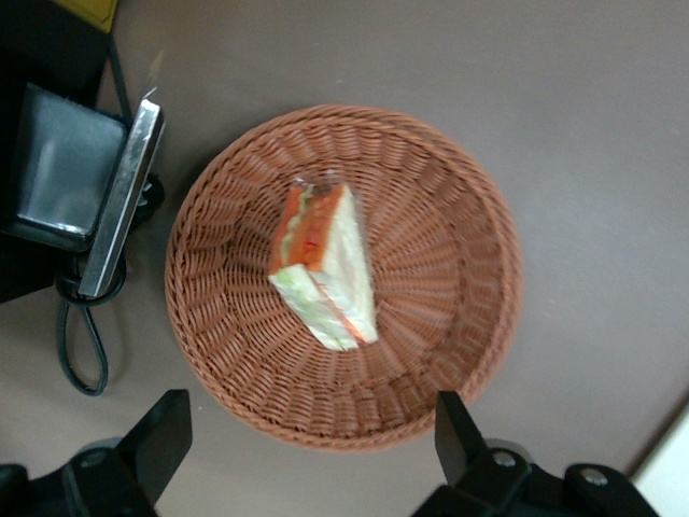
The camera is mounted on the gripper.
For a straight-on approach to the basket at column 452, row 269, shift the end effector 11 cm to the right and 1 cm up.
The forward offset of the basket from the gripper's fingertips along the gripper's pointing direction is 22 cm.
